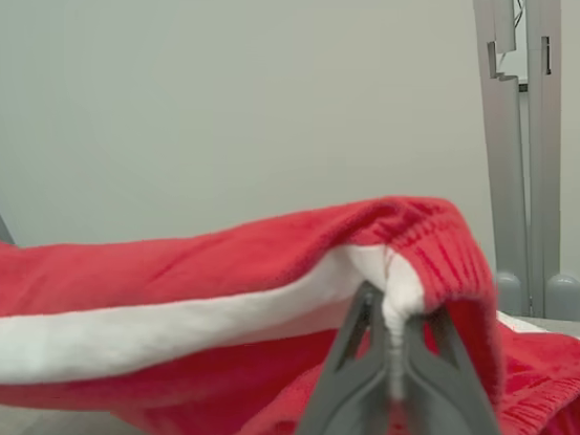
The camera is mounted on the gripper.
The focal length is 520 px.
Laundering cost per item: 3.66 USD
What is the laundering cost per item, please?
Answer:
3.66 USD
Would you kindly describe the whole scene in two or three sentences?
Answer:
A red piece of fabric with a white stripe is held up by a dark gripper at the bottom of the view, with more of the fabric lying around it. Behind it is a plain, pale wall or panel. Grey upright posts stand at the right side.
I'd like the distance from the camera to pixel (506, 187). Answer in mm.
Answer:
548
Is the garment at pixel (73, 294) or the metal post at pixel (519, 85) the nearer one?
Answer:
garment
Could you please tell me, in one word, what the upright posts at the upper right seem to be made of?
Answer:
Metal
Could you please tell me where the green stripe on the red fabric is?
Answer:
The stripe is white, not green.
